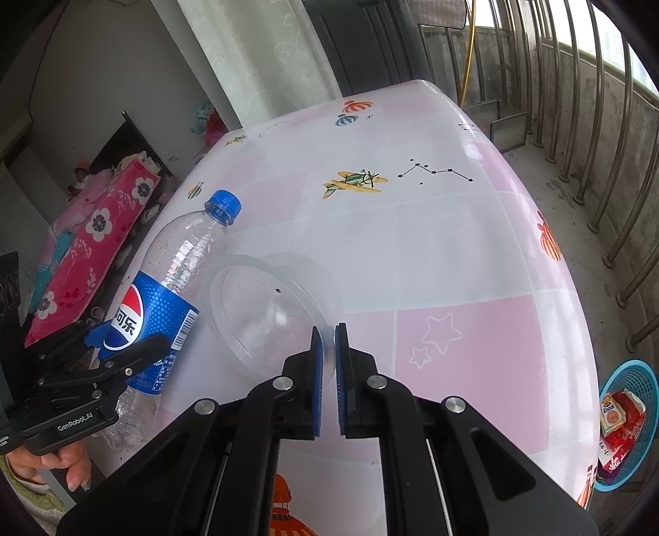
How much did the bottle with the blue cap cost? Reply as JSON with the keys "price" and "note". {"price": null, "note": "The photo doesn't show what the bottle cost, so I can't tell."}
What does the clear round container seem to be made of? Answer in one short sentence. It seems to be made of clear plastic.
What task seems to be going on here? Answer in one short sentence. Grippers seem to be handling a plastic bottle and a clear round container on a table.
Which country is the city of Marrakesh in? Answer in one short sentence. Marrakesh is in Morocco.
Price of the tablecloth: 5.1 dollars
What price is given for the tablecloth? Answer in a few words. 5.1 dollars
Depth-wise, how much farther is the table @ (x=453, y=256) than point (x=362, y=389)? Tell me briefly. 0.089 m more distance.
